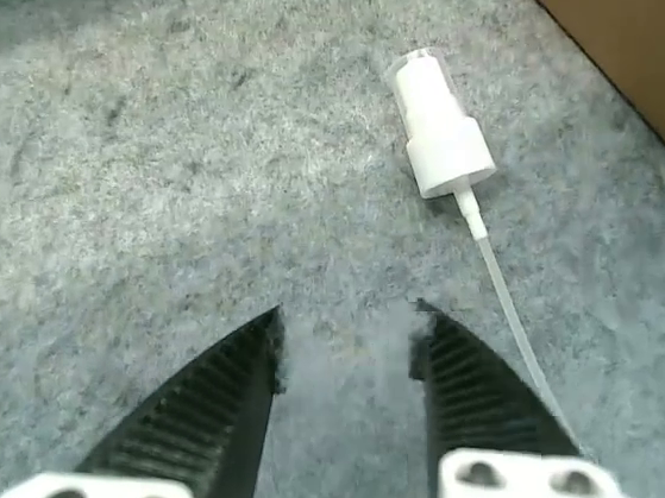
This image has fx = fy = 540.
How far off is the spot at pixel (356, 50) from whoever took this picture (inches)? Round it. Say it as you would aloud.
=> Seven inches
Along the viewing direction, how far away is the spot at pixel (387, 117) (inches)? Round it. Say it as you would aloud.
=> Seven inches
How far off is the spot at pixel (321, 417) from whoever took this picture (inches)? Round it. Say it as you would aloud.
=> Six inches
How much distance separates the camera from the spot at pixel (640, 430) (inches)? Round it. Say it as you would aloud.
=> Seven inches
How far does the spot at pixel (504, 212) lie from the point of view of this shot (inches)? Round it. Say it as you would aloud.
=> Seven inches
